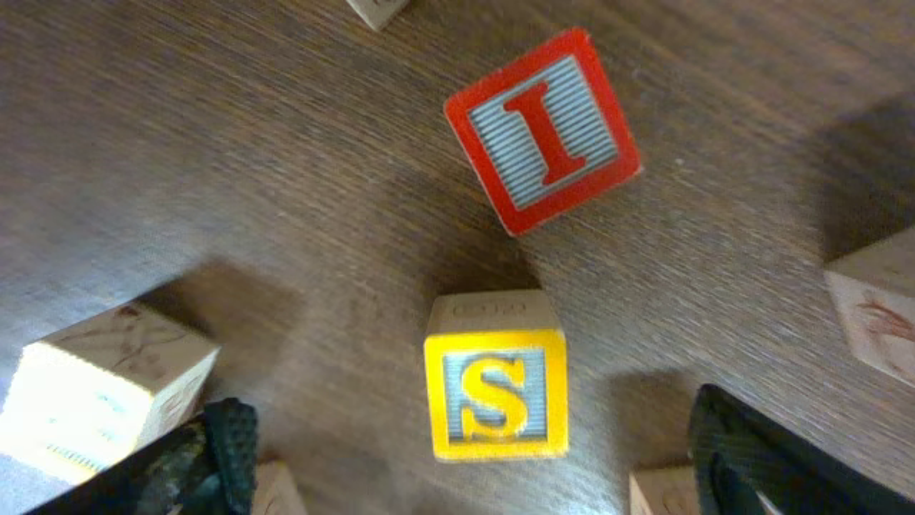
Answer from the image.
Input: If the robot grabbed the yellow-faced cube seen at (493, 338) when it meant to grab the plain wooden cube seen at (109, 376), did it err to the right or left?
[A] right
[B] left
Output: [A] right
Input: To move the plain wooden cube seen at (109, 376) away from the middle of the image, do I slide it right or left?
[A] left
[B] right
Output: [A] left
